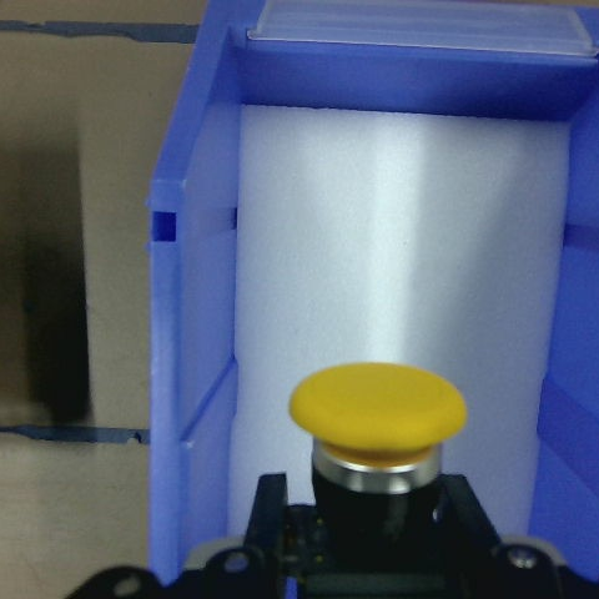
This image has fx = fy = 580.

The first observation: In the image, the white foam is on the right.
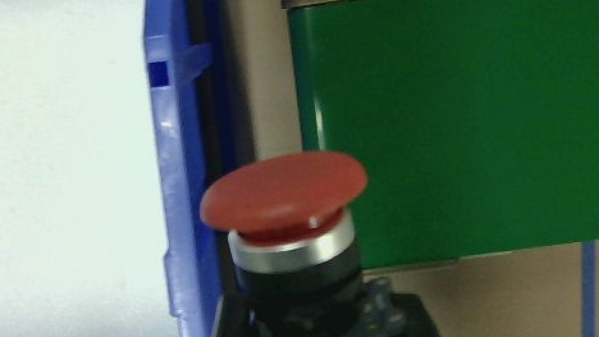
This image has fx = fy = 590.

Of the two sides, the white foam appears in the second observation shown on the left.
